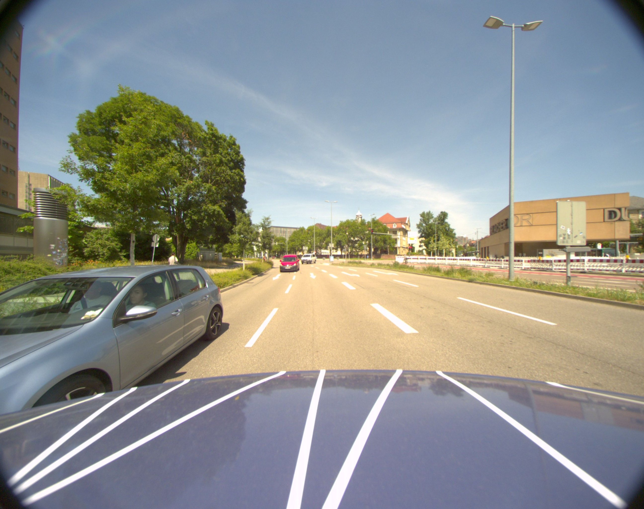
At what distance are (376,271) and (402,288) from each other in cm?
1127

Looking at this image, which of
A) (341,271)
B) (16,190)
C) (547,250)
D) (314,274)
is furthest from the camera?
(16,190)

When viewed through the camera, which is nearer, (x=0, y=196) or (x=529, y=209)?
(x=529, y=209)

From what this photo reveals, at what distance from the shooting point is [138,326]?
236 cm

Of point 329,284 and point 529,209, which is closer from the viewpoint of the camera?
point 329,284

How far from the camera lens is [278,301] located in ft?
28.6

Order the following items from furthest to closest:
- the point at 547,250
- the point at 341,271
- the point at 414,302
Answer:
the point at 547,250 → the point at 341,271 → the point at 414,302

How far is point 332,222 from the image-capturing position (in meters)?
45.1

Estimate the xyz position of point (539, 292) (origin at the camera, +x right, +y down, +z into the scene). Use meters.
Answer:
(7.94, 1.29, 8.30)

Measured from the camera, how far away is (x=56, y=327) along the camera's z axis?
9.95 ft

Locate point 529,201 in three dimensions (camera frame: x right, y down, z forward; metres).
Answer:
(23.83, -6.41, 26.16)

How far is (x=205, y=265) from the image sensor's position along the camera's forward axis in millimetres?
27826

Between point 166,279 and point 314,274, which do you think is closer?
point 166,279

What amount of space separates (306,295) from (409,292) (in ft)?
14.6

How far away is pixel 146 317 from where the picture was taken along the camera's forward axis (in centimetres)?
310

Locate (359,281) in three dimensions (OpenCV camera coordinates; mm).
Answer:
(2326, 1542, 14464)

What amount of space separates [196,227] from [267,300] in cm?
1983

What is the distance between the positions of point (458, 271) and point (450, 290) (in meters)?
5.46

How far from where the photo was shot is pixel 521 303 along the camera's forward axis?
7.17m

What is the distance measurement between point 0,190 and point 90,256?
23.9 meters

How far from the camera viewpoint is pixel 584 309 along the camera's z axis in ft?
20.6

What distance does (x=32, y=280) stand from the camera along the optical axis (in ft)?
27.3

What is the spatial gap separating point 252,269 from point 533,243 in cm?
3415
